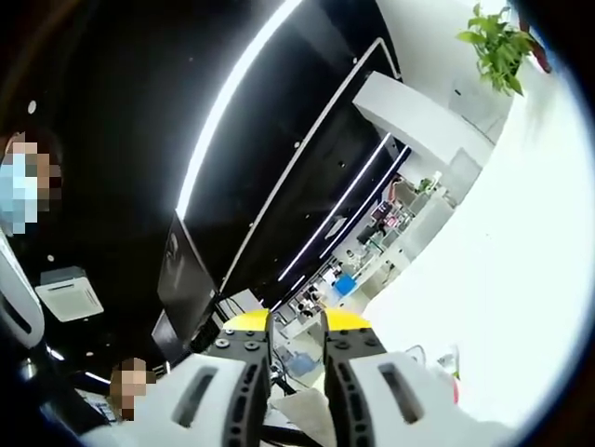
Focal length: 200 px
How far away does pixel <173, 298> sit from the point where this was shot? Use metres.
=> It's about 0.696 m away.
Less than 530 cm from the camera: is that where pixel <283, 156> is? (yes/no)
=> Yes
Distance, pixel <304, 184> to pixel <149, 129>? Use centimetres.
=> Around 267.6 cm.
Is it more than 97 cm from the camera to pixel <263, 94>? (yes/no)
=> Yes
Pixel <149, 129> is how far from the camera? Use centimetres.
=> 134.0 cm or so.
